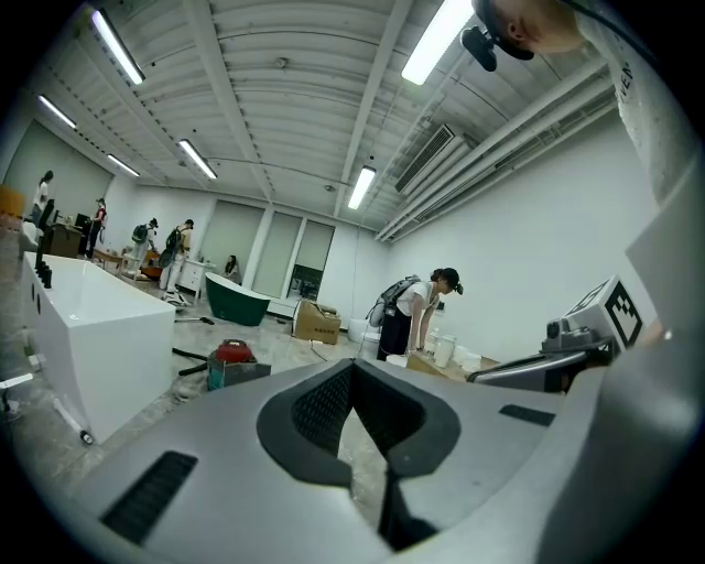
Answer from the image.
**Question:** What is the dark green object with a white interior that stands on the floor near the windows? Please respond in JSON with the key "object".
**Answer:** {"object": "bathtub"}

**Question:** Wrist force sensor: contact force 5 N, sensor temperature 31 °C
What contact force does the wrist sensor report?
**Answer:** The wrist sensor reports a contact force of 5 N.

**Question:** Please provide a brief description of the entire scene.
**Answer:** The photo shows a spacious white room with a ribbed ceiling and long tube lights, seen through a wide-angle lens with a gripper in the foreground. Several people, some wearing backpacks and headgear, are standing or working around the room. A white bathtub, a dark green bathtub, cardboard boxes and various other items are placed on the floor.

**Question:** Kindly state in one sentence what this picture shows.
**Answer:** The picture shows a wide-angle view from a gripper of a large, brightly lit room in which several people are working among bathtubs, boxes and equipment.

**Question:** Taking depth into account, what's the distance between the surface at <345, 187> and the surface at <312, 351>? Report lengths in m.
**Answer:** Roughly 2.78 m.

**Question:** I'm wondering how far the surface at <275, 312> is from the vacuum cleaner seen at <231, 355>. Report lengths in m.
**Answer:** Roughly 3.14 m.

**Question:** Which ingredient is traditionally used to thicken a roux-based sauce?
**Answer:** Wheat flour.

